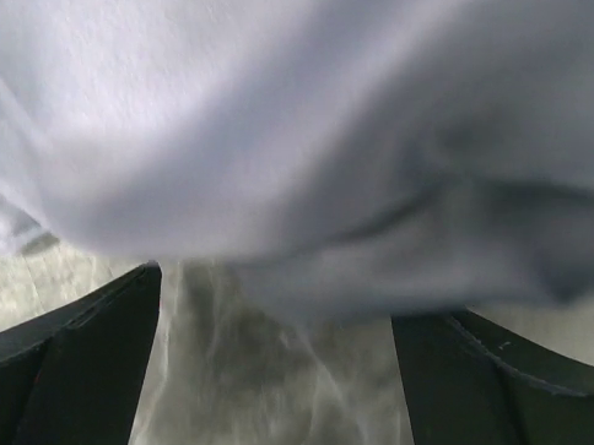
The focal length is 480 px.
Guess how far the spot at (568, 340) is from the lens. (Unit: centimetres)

18.2 cm.

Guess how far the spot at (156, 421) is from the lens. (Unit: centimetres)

16.9 cm.

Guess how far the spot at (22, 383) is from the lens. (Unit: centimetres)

7.5 cm.

